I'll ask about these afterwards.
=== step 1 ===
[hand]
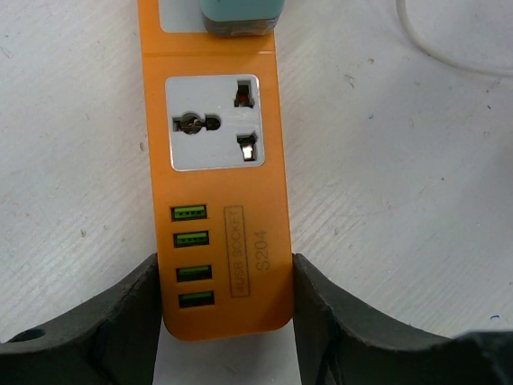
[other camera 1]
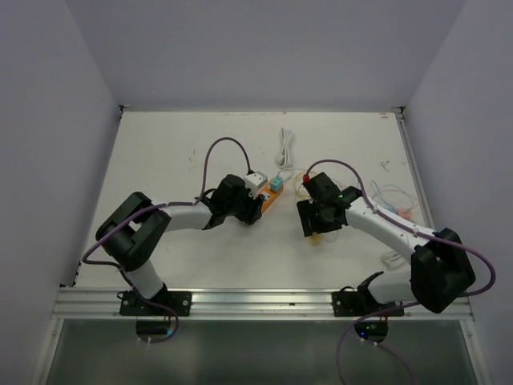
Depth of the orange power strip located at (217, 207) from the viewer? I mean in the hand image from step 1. 5.0 inches
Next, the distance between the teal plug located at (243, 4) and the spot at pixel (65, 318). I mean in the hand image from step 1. 4.1 inches
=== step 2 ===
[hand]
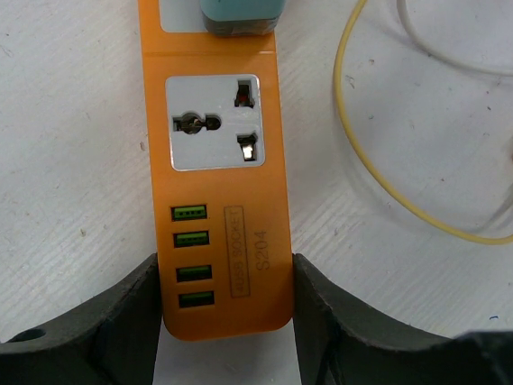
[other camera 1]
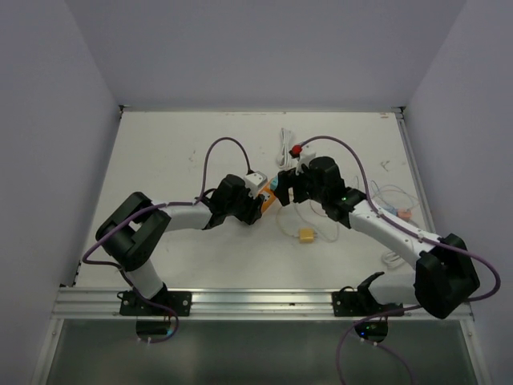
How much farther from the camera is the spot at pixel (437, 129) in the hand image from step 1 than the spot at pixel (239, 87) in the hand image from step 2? 1.9 inches
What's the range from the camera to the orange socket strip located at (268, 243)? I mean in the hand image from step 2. 5.1 inches
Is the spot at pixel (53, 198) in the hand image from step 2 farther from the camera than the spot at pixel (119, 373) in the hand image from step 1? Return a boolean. true
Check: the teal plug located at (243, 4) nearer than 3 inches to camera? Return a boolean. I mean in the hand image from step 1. false
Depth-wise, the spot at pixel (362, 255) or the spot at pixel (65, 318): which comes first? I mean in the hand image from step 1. the spot at pixel (65, 318)
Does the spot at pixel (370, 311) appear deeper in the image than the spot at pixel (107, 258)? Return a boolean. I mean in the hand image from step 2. false
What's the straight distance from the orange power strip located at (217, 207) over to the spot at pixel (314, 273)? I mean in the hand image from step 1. 1.6 inches
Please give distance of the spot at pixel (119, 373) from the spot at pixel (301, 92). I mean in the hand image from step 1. 5.3 inches
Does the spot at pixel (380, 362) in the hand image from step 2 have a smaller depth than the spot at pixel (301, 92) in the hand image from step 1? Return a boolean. true
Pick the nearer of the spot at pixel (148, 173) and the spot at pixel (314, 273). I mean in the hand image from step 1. the spot at pixel (314, 273)
